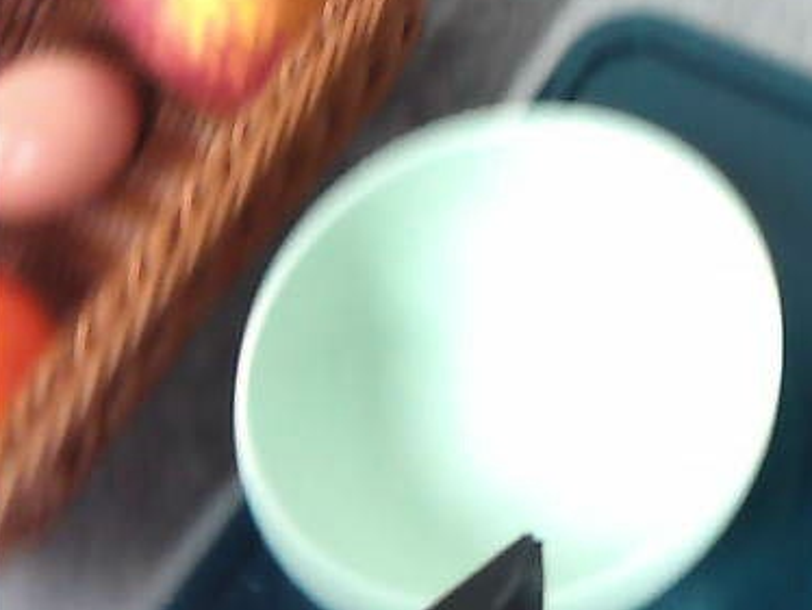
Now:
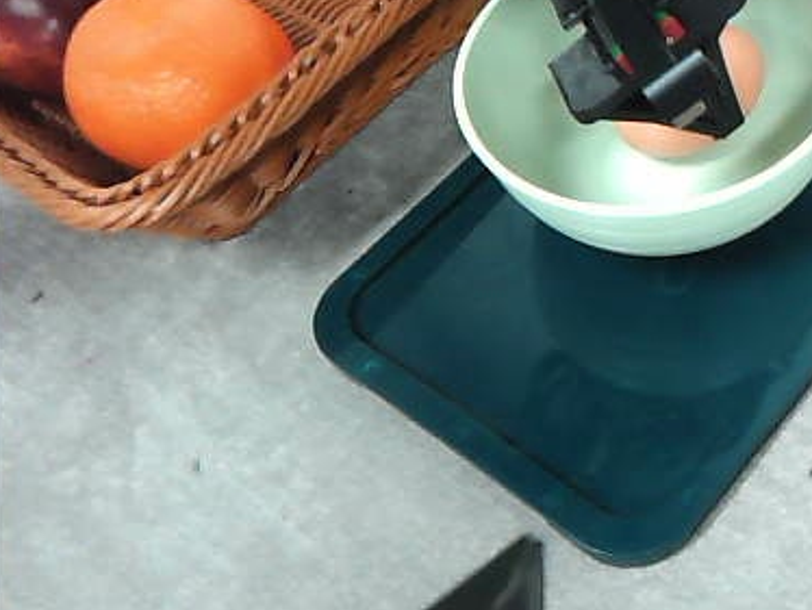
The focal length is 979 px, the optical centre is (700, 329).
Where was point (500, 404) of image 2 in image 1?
out of view
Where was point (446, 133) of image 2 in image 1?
hidden
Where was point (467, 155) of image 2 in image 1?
hidden
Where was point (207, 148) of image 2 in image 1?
out of view
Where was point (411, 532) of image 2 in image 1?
out of view
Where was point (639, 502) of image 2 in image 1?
out of view
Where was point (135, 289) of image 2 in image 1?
out of view
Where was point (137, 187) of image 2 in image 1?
out of view
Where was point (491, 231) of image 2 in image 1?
hidden
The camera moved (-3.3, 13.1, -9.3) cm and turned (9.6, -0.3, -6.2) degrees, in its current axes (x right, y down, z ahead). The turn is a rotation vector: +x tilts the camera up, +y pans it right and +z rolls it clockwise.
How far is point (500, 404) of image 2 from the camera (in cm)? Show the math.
In image 1: out of view, so can't triangulate
Depth by eye ≈ 32.7 cm
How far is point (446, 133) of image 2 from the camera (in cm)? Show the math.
In image 1: hidden, so can't triangulate
Depth by eye ≈ 40.1 cm
